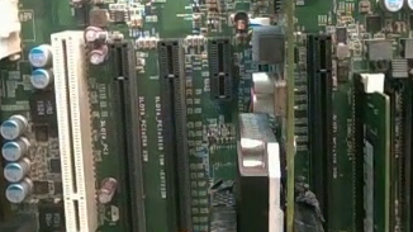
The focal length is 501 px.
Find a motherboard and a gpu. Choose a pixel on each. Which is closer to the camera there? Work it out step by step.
Motherboard: at (213, 7), depth ≈ 20.8 cm
Gpu: at (261, 227), depth ≈ 12.3 cm
Comparison: 12.3 < 20.8
Closer to the camera: gpu
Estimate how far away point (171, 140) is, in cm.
21.1
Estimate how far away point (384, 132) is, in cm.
18.4
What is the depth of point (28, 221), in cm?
20.7
